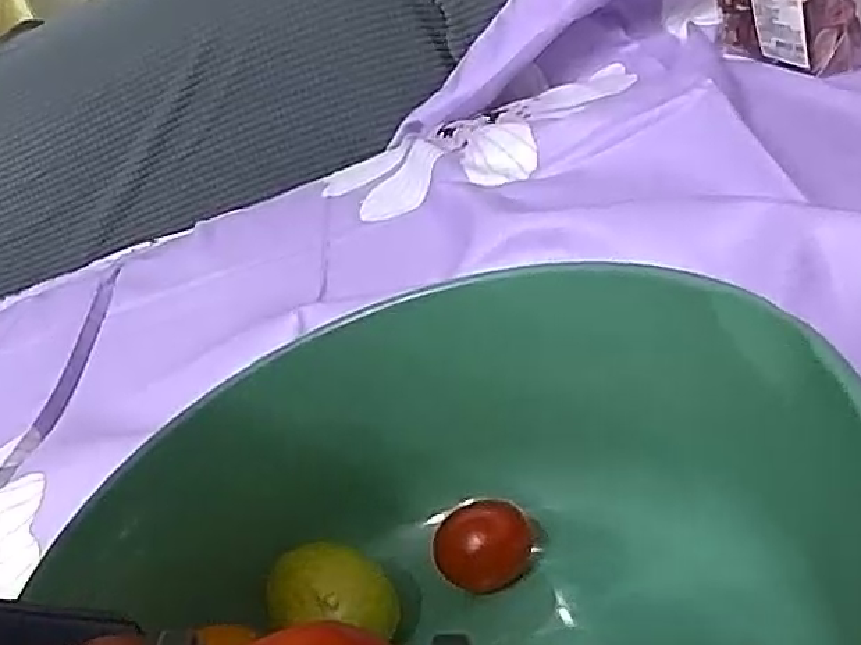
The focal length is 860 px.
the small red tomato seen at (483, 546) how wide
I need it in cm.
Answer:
3.0 cm
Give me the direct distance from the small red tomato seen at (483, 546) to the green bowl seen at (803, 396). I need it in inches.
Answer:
4.0 in
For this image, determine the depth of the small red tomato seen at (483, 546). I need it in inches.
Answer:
9.3 in
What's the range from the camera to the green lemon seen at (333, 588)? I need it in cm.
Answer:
23.4 cm
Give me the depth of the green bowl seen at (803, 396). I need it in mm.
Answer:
158 mm
